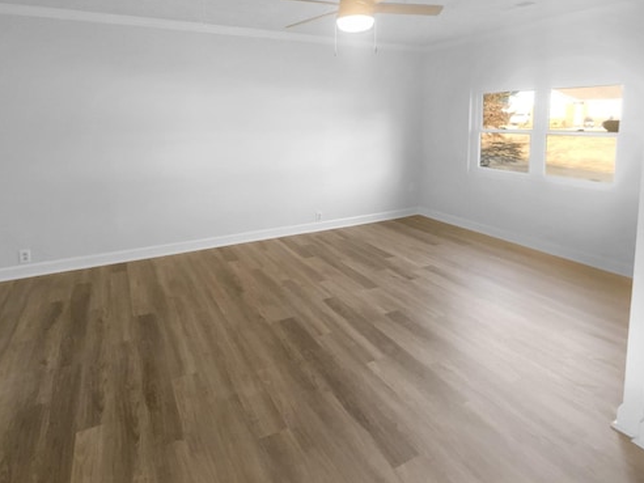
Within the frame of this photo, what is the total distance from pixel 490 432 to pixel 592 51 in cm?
414

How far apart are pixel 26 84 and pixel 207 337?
3.27 m

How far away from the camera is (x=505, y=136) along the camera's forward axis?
5749 mm

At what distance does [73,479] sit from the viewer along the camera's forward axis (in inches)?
71.1

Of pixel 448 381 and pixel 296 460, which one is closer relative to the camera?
pixel 296 460

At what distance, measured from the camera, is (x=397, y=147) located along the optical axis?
6.69 metres

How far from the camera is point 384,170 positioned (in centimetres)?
664

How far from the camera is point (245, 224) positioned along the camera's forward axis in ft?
18.5

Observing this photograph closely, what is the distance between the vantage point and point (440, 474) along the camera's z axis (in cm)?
180

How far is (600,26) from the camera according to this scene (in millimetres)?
4245

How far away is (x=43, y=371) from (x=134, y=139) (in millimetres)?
2932

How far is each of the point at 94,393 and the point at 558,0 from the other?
504 cm

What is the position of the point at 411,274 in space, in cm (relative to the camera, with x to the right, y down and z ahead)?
(93, 34, 434)

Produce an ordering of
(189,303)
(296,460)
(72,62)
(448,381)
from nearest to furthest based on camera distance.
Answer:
(296,460)
(448,381)
(189,303)
(72,62)

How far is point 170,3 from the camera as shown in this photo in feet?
13.4

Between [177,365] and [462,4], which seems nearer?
[177,365]

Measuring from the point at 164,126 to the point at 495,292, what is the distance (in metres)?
4.03

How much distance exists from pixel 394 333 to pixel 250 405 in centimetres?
125

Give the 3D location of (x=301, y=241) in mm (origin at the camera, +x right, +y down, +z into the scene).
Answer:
(-269, 5, 5620)

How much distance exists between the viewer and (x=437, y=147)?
6579 millimetres

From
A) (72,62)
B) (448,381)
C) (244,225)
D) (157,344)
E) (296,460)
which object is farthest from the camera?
(244,225)

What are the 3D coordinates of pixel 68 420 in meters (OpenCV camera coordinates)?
(-1.35, 0.95, 2.21)

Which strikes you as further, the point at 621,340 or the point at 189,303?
the point at 189,303
